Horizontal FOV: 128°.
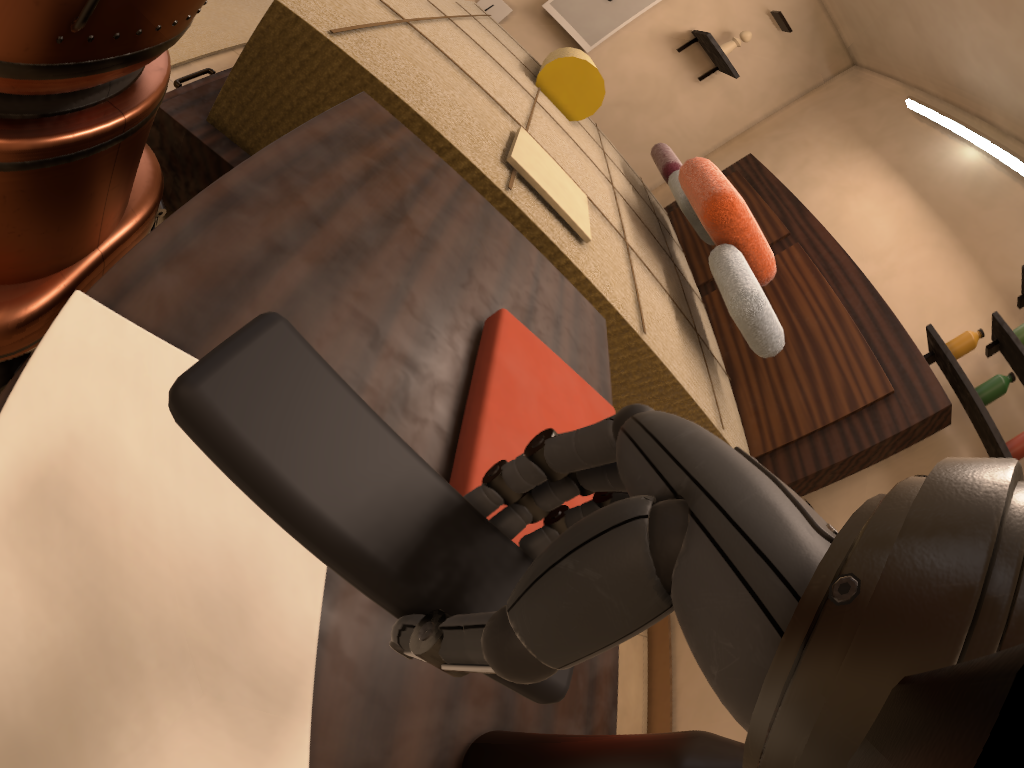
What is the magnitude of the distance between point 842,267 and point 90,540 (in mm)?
2159

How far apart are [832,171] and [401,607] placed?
3059 mm

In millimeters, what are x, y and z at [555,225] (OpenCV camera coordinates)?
(90, -329, 910)

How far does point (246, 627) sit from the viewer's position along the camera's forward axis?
178 mm

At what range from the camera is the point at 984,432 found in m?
0.841

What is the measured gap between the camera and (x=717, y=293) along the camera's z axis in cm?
199.6

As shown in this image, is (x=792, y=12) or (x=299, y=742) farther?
(x=792, y=12)

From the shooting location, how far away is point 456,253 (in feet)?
1.615

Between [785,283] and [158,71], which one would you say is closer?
[158,71]

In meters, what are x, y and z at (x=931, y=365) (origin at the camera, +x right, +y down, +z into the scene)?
(1.555, -0.069, 1.193)

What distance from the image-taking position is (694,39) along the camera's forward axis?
250.6 cm

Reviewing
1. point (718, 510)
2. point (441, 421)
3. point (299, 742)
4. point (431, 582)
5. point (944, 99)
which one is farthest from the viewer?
point (944, 99)

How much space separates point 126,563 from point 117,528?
0.056 ft

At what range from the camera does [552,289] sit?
2.105ft

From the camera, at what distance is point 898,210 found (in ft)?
5.201

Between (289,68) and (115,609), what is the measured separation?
2.799 ft

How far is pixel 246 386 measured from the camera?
109 millimetres

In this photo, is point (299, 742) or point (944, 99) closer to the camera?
point (299, 742)

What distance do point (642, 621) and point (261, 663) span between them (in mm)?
203

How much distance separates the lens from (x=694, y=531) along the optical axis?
0.069 m

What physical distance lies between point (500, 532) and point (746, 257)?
1.597 metres

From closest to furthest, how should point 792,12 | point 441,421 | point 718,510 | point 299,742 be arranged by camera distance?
point 718,510 → point 299,742 → point 441,421 → point 792,12

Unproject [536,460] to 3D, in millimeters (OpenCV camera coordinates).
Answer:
(8, 25, 148)
